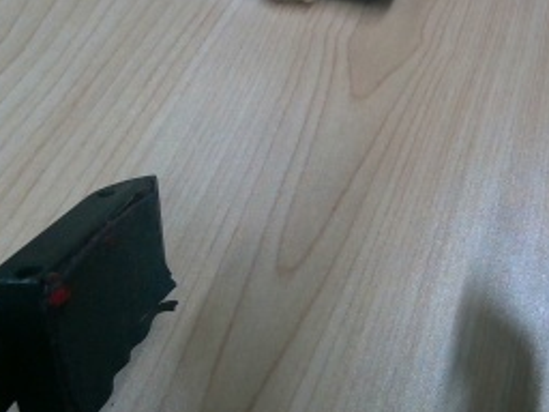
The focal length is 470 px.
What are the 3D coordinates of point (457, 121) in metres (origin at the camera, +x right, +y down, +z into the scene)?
(0.054, -0.025, 0.132)

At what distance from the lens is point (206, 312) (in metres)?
0.112

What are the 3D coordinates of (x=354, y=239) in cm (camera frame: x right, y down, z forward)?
(2.1, 0.8, 11.8)

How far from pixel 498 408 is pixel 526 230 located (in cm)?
4.5

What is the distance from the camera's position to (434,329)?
0.106 metres

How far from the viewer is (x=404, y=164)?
12.7 centimetres

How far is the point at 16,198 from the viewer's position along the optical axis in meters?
0.131

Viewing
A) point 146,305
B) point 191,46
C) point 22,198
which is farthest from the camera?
point 191,46

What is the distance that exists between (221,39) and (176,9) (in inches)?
0.89

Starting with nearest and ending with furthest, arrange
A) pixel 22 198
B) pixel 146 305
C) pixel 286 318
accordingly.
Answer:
pixel 146 305
pixel 286 318
pixel 22 198

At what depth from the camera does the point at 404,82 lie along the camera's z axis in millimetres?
140

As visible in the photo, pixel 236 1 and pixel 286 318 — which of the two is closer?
pixel 286 318

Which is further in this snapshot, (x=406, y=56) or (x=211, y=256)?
(x=406, y=56)

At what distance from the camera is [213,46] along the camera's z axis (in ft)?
0.501

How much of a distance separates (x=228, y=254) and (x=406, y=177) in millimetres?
52

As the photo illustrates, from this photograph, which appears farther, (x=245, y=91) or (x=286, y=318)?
(x=245, y=91)

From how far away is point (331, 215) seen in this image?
121 mm

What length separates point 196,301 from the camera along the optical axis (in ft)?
0.373

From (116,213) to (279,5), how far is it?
4.37 inches

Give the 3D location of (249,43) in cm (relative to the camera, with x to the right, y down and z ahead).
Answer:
(-0.8, -5.3, 15.2)

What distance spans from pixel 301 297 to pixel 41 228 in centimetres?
6.9

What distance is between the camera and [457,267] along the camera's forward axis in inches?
4.41

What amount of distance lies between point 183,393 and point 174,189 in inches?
2.03
